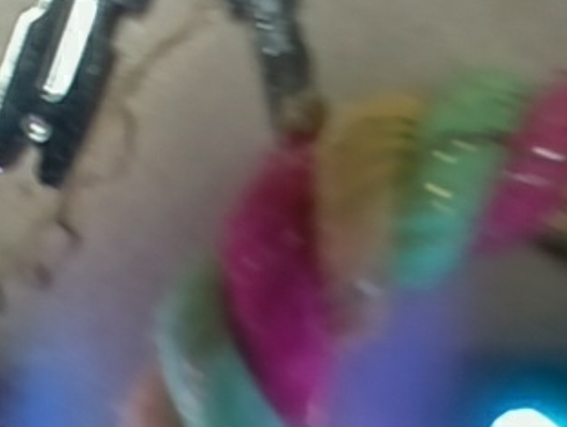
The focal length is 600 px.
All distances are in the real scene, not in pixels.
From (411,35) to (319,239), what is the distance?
0.024m

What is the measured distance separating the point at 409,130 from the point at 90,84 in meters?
0.032

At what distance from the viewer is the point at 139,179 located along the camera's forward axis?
0.061 meters

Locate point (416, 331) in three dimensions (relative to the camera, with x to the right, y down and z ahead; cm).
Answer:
(1.5, 1.3, 6.9)

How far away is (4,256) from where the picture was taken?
0.197 ft

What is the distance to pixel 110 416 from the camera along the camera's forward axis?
6.4 centimetres

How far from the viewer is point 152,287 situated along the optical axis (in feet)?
0.206

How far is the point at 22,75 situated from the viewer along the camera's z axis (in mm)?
59

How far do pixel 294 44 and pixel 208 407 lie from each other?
1.48 inches

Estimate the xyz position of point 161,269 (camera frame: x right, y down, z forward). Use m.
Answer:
(-0.013, 0.006, 0.063)

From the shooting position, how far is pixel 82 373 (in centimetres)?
6.3

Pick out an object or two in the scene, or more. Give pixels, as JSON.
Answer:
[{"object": "multicolored rope", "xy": [272, 318]}]

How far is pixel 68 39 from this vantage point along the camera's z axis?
0.059 meters

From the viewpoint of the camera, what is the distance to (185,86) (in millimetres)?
61

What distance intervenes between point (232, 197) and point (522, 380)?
0.131 ft
